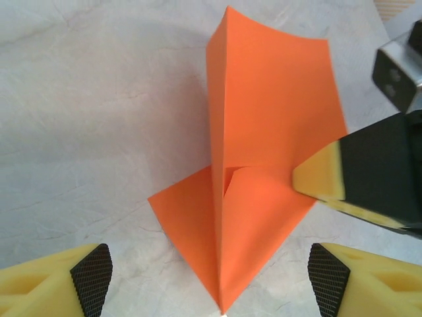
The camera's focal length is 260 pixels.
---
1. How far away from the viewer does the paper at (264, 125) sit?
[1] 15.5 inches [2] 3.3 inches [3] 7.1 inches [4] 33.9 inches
3
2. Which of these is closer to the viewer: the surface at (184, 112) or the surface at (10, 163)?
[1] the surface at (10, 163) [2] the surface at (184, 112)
1
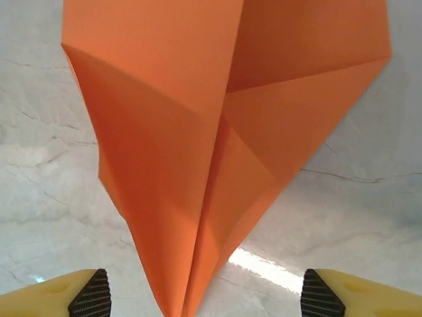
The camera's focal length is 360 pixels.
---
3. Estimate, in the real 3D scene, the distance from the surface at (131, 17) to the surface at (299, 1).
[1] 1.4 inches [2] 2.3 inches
2
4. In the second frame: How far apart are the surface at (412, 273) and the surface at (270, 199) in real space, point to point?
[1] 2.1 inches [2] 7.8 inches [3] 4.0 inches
1
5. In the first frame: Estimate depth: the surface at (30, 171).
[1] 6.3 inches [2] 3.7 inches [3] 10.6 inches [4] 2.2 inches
1
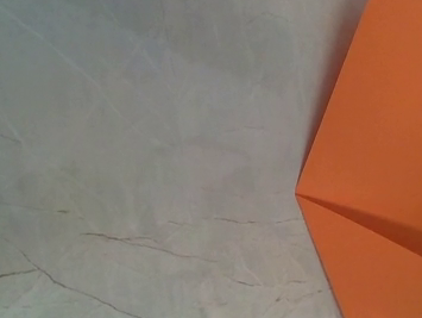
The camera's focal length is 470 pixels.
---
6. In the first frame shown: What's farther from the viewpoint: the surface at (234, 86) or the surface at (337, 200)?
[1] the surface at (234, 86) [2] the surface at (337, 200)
1
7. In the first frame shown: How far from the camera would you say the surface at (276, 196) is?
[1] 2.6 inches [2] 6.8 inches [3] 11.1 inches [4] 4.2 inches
2
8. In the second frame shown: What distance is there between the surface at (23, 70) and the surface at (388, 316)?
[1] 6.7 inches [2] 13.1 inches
1
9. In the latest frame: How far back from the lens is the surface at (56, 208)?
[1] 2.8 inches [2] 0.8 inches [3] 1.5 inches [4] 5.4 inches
4
